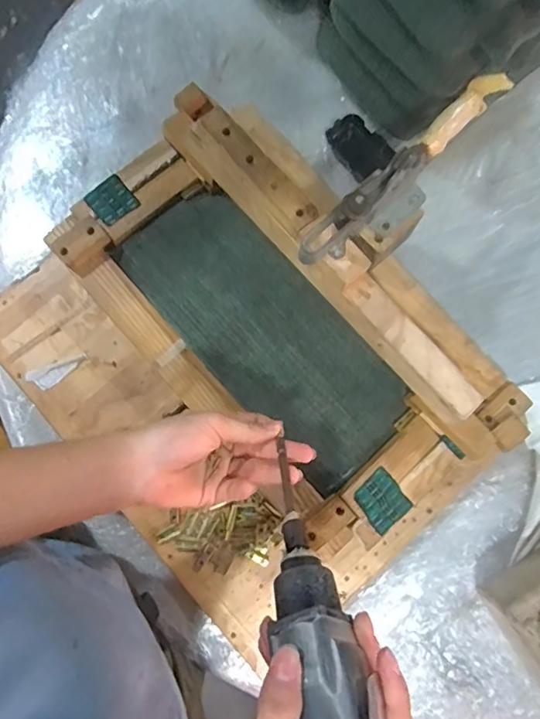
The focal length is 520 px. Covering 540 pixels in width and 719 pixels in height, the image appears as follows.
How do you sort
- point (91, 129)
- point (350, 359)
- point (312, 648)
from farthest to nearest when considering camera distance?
point (91, 129) > point (350, 359) > point (312, 648)

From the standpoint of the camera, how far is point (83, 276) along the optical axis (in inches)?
23.18

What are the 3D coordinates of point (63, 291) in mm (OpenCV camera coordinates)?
(-254, -84, 641)

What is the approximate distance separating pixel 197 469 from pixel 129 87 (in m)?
0.532

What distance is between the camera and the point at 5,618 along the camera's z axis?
29.1 cm

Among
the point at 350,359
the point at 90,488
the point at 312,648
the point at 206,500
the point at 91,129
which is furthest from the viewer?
the point at 91,129

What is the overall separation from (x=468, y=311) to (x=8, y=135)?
2.117 feet

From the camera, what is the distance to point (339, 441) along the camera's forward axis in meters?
0.560

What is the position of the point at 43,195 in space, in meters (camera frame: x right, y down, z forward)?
(-0.291, -0.212, 0.671)

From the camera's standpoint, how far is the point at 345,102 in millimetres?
668

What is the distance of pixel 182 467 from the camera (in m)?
0.431

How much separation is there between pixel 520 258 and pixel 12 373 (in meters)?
0.641

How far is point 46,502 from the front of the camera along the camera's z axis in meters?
0.379

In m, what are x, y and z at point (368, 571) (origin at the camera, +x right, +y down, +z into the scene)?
(0.111, 0.238, 0.585)

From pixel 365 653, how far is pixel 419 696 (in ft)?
1.114

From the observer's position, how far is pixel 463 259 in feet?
2.159

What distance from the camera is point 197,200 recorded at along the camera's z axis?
0.607 meters

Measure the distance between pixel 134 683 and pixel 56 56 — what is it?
74.0cm

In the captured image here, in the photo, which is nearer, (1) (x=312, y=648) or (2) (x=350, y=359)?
(1) (x=312, y=648)

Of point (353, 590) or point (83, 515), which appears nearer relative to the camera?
point (83, 515)

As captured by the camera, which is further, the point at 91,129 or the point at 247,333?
the point at 91,129

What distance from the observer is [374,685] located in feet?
0.941
